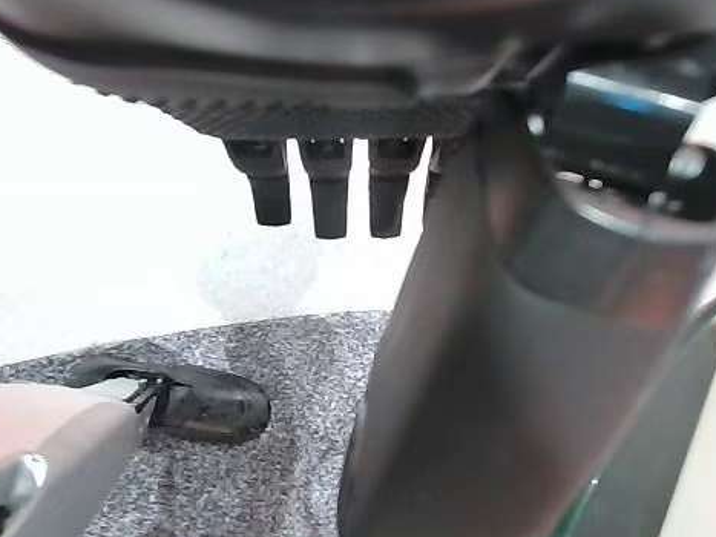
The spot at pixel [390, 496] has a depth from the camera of 8.1 centimeters.
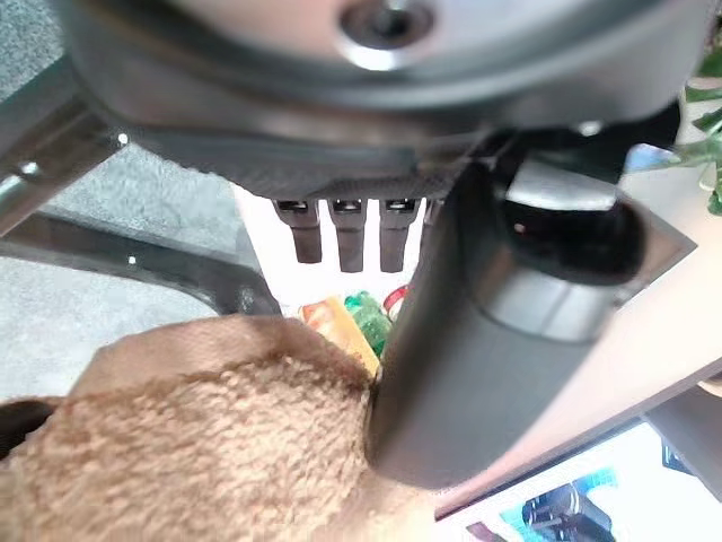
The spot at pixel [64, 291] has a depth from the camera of 65.3 centimeters.
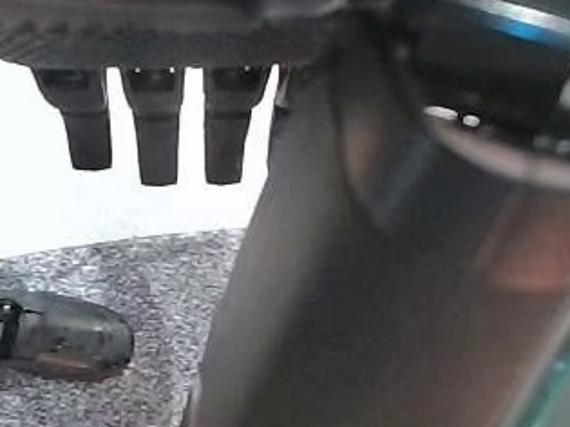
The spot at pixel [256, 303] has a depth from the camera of 7.0 centimeters.
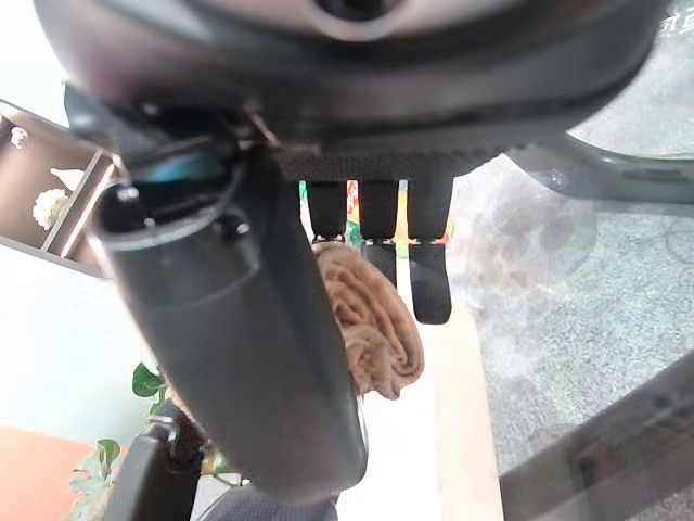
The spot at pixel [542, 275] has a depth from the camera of 69.1 centimeters.
